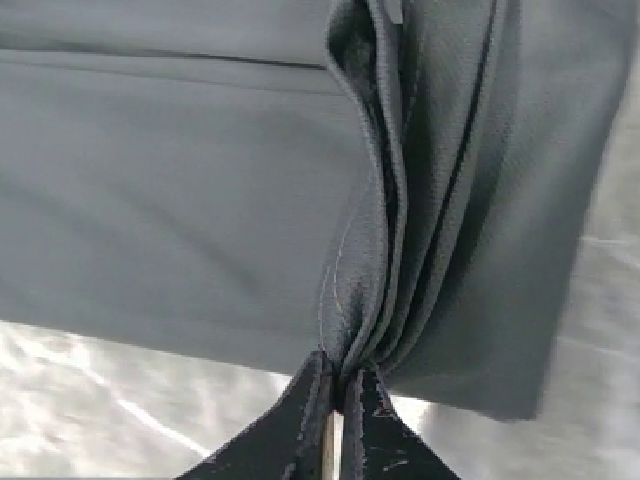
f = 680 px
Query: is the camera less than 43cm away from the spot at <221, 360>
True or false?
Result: True.
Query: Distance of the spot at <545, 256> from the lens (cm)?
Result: 20.3cm.
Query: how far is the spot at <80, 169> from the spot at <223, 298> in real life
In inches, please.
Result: 2.9in.
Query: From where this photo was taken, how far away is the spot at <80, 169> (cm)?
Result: 26.1cm.
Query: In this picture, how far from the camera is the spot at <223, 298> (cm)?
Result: 24.3cm.
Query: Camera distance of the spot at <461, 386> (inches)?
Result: 8.1in.
